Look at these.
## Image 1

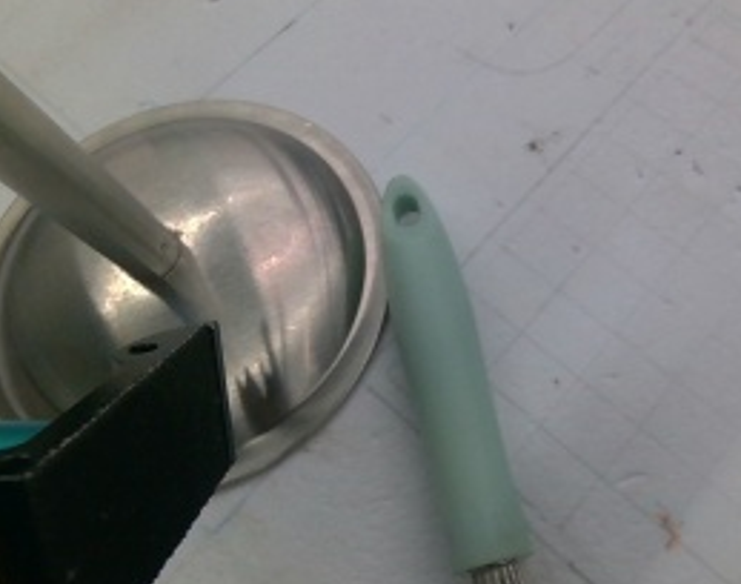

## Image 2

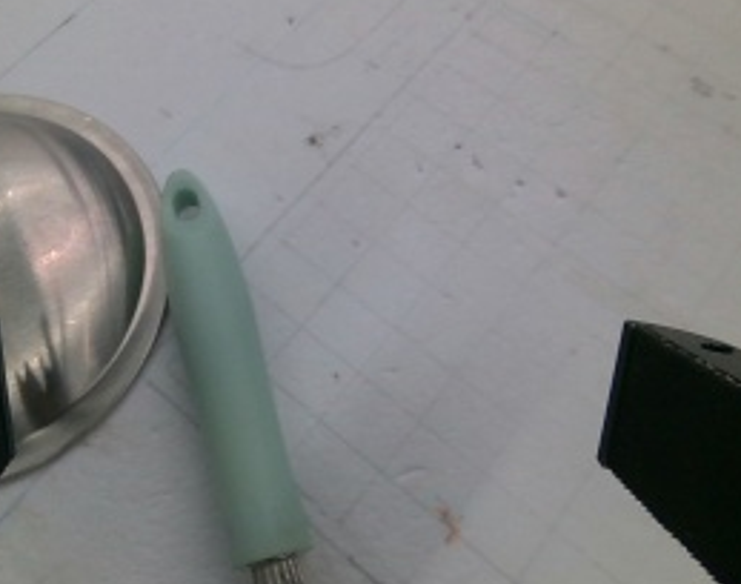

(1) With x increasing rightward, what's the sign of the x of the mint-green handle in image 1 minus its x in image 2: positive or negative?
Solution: Positive
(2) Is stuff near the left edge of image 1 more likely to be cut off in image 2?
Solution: Yes
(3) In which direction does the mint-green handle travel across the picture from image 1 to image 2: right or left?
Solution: Left
